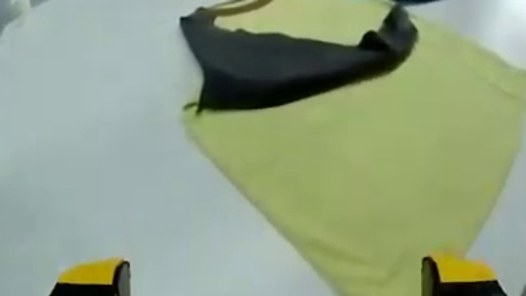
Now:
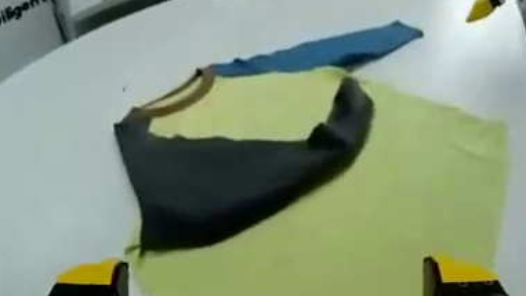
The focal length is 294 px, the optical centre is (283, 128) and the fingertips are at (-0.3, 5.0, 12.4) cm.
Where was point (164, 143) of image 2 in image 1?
[228, 33]
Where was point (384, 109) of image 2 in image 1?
[426, 40]
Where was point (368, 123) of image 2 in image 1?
[412, 44]
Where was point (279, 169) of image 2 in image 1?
[332, 59]
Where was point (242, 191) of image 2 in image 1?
[297, 70]
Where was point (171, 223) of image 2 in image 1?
[230, 87]
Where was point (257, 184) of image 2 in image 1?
[311, 67]
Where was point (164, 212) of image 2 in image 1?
[225, 79]
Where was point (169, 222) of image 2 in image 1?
[228, 86]
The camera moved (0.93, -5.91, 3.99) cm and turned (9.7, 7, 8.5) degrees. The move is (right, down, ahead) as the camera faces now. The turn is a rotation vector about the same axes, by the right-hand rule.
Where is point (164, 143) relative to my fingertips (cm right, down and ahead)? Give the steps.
In image 1: (228, 33)
Lens distortion: too large to triangulate
Estimated depth: about 30.3 cm
Right of the camera: about -12.9 cm
Down from the camera: about 1.5 cm
Offset = (right, down, depth) - fingertips = (-12.9, 1.5, 30.3) - (-0.3, 5.0, 12.4) = (-12.6, -3.5, 17.9) cm
If I closed now, would that point be between the fingertips? no
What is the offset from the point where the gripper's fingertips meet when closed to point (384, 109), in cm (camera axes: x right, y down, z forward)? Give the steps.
In image 1: (426, 40)
Lens distortion: too large to triangulate
Estimated depth: about 33.9 cm
Right of the camera: about 12.2 cm
Down from the camera: about -2.3 cm
Offset = (right, down, depth) - fingertips = (12.2, -2.3, 33.9) - (-0.3, 5.0, 12.4) = (12.5, -7.3, 21.5) cm
If I closed now, would that point be between the fingertips? no
